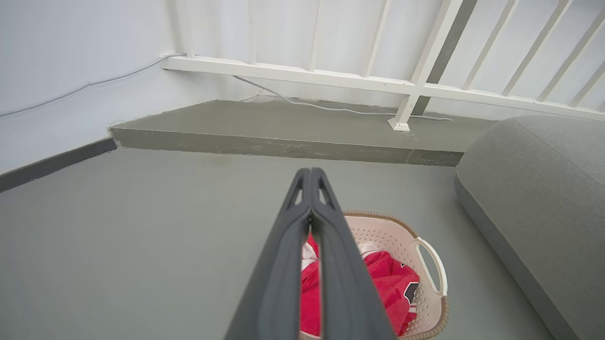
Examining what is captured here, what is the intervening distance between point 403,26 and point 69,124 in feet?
3.806

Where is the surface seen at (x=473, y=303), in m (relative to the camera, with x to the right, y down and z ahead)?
(0.384, 0.318, 0.496)

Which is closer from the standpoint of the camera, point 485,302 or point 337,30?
point 485,302

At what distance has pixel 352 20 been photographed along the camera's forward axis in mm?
874

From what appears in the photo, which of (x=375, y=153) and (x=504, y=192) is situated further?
(x=375, y=153)

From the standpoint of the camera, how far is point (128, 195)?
60.0 centimetres

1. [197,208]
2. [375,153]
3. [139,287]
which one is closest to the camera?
[139,287]

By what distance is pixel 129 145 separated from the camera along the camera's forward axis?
2.389 feet

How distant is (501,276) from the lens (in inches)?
21.69

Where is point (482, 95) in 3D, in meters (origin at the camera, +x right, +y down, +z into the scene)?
(0.671, -0.248, 0.836)

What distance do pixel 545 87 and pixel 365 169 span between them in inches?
34.32

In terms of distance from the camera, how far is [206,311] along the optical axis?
0.428 m

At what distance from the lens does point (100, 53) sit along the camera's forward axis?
1.869 feet

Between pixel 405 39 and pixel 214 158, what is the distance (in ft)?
2.886

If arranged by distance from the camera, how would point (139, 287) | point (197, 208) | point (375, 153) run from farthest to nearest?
point (375, 153) → point (197, 208) → point (139, 287)

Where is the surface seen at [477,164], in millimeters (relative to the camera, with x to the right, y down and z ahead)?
(473, 5, 610)

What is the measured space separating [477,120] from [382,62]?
0.580 m

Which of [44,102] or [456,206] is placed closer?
[44,102]

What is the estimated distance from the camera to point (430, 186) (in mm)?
782

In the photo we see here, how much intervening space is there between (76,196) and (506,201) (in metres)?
1.064

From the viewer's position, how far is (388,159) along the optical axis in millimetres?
842

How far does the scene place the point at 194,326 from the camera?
407 millimetres

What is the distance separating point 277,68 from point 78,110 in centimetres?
56.8
